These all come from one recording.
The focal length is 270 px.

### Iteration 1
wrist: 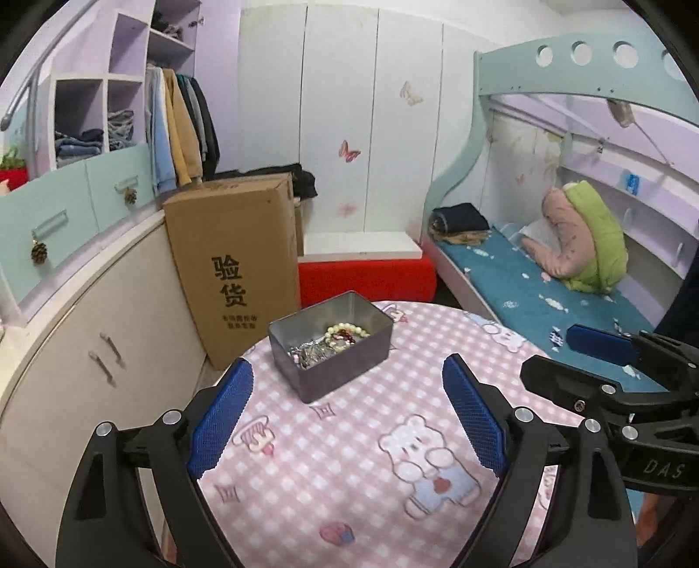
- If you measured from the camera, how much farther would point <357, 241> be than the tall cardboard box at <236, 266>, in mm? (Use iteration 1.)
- 603 mm.

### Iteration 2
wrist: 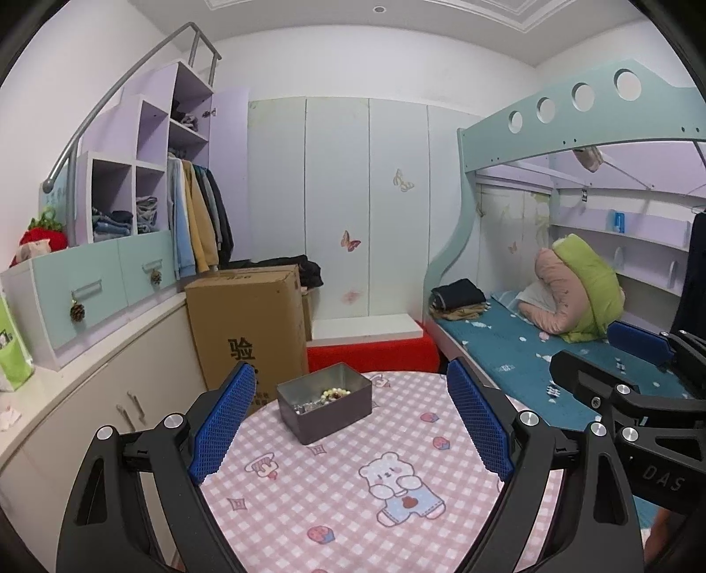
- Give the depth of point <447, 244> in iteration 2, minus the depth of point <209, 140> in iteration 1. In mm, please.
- 649 mm.
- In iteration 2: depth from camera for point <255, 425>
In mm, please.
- 423 mm.
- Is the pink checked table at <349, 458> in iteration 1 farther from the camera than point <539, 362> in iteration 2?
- Nope.
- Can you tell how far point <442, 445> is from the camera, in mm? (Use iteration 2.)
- 362 mm.
